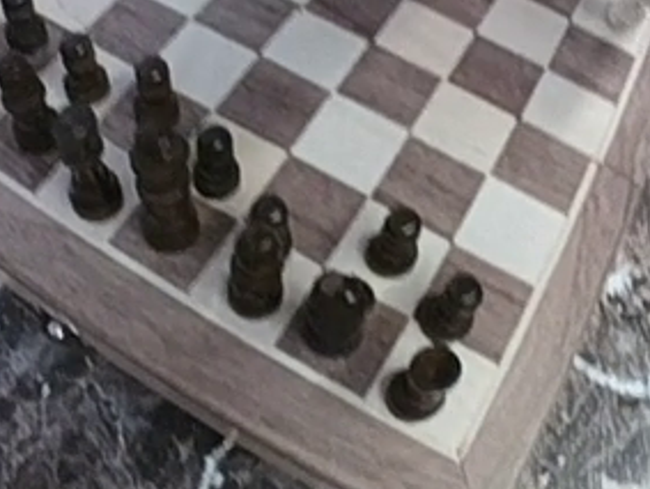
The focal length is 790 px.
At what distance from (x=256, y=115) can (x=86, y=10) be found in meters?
0.08

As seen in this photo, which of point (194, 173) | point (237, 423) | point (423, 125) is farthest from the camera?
point (423, 125)

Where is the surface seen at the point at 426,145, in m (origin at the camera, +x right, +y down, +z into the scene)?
(0.035, -0.034, 0.267)

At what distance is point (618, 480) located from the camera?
0.809 feet

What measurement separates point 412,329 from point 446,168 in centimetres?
5.9

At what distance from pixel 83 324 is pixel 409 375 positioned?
0.10 metres

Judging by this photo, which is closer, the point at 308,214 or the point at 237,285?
the point at 237,285

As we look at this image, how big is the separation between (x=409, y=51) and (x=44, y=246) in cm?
14.7

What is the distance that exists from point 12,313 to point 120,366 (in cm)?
4.5

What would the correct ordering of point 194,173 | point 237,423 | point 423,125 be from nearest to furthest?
point 237,423 → point 194,173 → point 423,125

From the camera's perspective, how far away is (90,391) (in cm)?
24.5

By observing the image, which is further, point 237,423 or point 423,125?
point 423,125

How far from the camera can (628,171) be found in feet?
0.89

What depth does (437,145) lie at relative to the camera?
268 mm

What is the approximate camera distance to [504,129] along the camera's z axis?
27.3cm

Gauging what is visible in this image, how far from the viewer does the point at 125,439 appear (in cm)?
23.9

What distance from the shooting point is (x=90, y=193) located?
234 millimetres

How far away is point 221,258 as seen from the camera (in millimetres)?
242

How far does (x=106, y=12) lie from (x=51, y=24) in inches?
0.85

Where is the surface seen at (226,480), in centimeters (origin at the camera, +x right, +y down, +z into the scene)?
(-3.1, 7.4, 23.7)

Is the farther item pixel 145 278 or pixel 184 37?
pixel 184 37

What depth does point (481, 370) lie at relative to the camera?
9.23 inches

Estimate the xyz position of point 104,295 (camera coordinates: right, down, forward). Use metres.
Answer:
(-0.067, 0.016, 0.234)
